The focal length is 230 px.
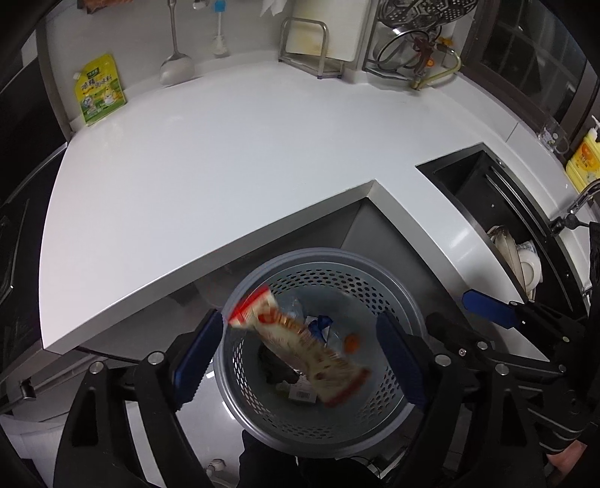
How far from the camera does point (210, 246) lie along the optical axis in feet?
0.687

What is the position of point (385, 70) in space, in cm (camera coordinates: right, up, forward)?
(24.5, 51.6, 47.4)

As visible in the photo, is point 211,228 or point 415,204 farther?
point 415,204

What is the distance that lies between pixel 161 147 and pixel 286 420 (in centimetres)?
44.5

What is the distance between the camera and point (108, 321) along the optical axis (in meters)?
0.173

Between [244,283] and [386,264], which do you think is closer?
[244,283]

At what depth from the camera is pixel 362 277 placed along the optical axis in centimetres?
31.9

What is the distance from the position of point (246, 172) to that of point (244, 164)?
0.015 meters

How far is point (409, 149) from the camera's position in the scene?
13.40 inches

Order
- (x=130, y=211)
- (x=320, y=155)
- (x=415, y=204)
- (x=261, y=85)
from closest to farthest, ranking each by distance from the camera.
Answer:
(x=130, y=211)
(x=415, y=204)
(x=320, y=155)
(x=261, y=85)

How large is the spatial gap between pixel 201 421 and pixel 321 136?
1.005 meters

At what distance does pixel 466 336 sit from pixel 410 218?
0.188 metres

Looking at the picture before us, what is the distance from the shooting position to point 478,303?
144 millimetres

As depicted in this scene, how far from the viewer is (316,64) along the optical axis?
0.472m

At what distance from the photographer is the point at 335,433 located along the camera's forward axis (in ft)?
0.734

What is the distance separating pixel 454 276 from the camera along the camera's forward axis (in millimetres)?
233

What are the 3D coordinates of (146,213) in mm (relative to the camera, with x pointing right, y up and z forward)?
(-177, 44, 220)
